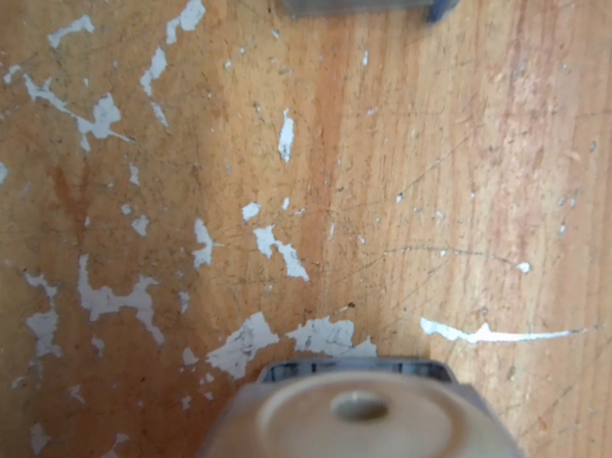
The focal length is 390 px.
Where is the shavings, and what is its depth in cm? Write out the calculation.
Pixel: (252, 342)
Edges: (220, 370), (268, 325)
Span in pixels = √((268 − 220)² + (370 − 325)²) = 66 px
True span ≈ 2.1 cm
Distance = focal length × true span ÷ span in pixels = 390 × 2.1 ÷ 66 = 12.4 cm
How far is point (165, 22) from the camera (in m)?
0.120
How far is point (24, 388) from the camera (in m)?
0.126
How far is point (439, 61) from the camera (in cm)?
12.3
